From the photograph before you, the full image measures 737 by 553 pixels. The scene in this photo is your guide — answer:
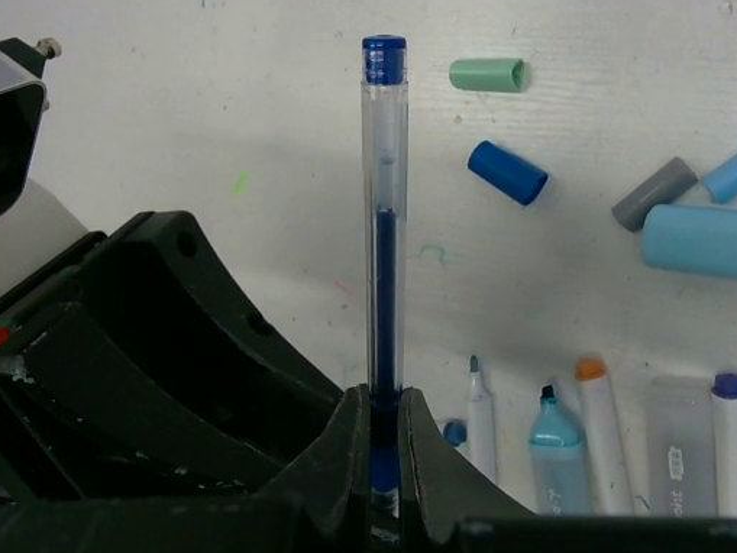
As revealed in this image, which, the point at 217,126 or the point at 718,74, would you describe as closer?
the point at 718,74

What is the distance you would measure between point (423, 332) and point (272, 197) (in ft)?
0.400

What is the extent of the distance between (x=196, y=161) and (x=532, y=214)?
227 mm

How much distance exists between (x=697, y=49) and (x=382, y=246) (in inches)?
6.26

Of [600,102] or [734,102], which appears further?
[600,102]

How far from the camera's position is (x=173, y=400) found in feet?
0.474

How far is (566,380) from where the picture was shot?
0.244 m

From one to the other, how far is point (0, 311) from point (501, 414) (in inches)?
8.05

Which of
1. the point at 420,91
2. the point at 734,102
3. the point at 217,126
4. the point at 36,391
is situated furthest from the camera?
the point at 217,126

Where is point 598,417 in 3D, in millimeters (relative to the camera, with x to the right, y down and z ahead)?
(95, 58, 228)

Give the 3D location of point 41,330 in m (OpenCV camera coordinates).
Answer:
(-0.072, 0.012, 0.127)

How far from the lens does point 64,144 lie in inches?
18.41

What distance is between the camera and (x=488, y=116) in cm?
25.1

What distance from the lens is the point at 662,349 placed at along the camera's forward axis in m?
0.219

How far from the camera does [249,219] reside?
1.149ft

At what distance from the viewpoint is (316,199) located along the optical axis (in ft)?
1.038

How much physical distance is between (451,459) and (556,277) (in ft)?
0.538

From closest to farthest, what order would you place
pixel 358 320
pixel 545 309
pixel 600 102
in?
1. pixel 600 102
2. pixel 545 309
3. pixel 358 320

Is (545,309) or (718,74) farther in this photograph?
(545,309)

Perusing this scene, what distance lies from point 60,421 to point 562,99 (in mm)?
208

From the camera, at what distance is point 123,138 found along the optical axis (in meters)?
0.417

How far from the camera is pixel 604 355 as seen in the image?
0.764ft

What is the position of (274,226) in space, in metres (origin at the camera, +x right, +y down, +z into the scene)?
(-0.055, -0.029, 0.338)
